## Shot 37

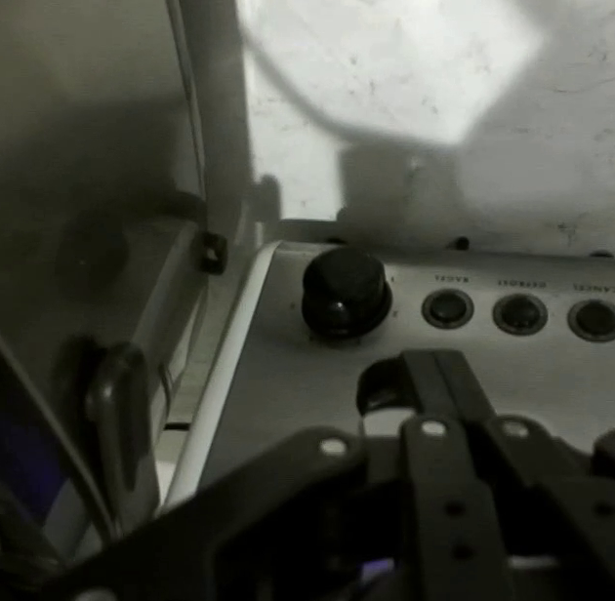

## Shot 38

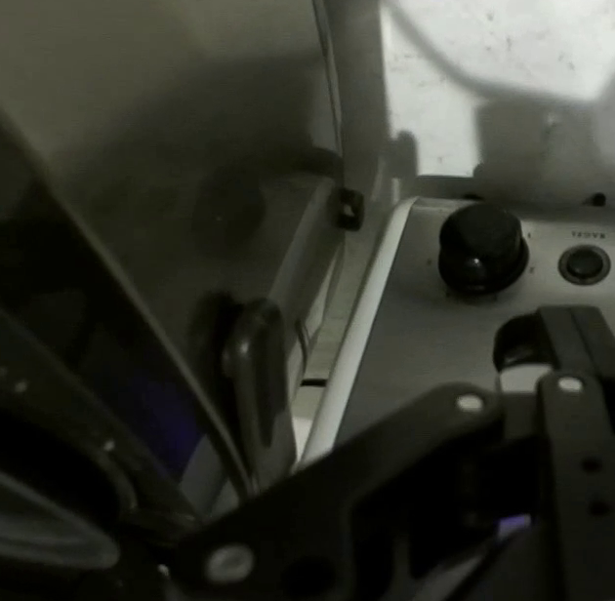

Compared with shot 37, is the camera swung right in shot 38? no
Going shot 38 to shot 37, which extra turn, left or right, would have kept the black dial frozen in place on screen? left
